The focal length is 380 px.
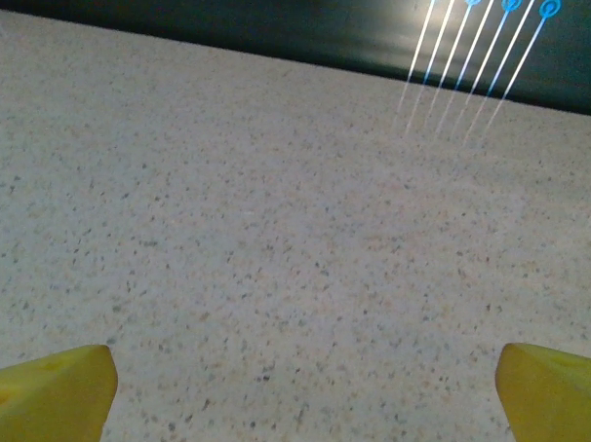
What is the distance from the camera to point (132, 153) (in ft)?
0.91

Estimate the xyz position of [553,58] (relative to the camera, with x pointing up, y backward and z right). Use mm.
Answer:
(170, -393, 270)

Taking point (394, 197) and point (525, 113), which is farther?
point (525, 113)

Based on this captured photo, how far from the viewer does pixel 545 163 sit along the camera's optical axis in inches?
12.92

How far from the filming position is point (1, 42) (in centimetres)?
38.2

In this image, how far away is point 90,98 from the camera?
1.065 feet

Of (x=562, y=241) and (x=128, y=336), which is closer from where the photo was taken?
(x=128, y=336)

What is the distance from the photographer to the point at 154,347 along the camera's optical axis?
0.587 feet

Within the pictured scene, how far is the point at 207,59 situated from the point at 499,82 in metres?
0.32

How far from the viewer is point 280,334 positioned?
0.19 metres

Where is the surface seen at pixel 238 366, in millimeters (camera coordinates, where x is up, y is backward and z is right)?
(-68, -176, -26)

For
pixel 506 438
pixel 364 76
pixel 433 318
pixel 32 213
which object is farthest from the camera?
pixel 364 76

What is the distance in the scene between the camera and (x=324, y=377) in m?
0.18

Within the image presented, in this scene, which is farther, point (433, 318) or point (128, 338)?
point (433, 318)

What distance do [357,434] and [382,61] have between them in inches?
15.11

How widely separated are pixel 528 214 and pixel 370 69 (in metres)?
0.24

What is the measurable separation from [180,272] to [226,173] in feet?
0.29

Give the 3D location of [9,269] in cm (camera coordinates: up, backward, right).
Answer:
(-2.5, -20.0, -15.1)

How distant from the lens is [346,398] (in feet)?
0.56

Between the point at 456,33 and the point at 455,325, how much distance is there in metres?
0.33

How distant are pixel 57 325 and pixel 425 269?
19.9cm

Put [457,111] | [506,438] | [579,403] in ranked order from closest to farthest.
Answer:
[579,403] < [506,438] < [457,111]

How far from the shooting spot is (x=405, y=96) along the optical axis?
0.39 metres
